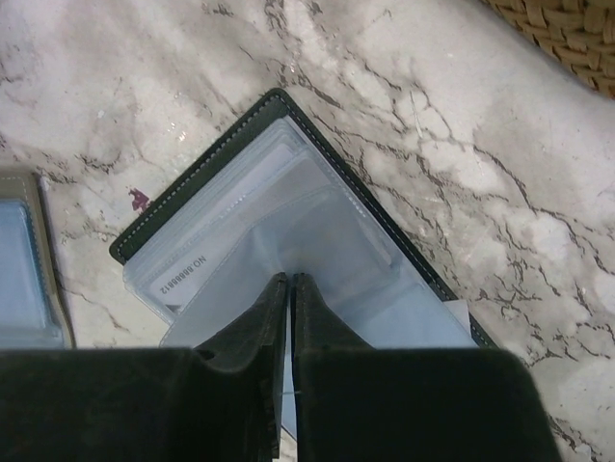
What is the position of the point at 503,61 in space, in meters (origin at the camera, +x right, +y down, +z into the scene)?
(0.073, -0.063, 0.139)

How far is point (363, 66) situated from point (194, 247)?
9.7cm

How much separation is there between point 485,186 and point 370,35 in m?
0.074

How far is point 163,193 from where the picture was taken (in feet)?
0.522

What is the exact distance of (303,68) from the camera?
0.148 meters

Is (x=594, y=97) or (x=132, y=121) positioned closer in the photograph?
(x=594, y=97)

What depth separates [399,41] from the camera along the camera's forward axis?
0.141 metres

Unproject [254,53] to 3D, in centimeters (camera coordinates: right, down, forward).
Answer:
(-2.1, -7.0, 14.8)

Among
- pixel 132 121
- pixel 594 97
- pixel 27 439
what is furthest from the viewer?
pixel 132 121

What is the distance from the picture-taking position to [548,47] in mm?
126

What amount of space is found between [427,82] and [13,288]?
8.02 inches

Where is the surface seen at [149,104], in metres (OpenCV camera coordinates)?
(-0.066, -0.053, 0.158)

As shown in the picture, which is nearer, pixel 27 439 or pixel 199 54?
pixel 27 439

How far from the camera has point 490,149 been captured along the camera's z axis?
14.7 cm

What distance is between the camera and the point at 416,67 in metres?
0.143

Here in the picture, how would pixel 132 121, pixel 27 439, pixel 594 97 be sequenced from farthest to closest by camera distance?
pixel 132 121
pixel 594 97
pixel 27 439

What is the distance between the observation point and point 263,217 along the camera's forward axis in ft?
0.483

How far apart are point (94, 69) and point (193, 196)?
68mm

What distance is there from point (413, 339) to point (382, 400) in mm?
139

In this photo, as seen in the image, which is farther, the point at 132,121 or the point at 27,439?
the point at 132,121

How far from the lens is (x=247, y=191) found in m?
0.144

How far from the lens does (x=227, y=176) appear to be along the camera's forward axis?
0.484 ft
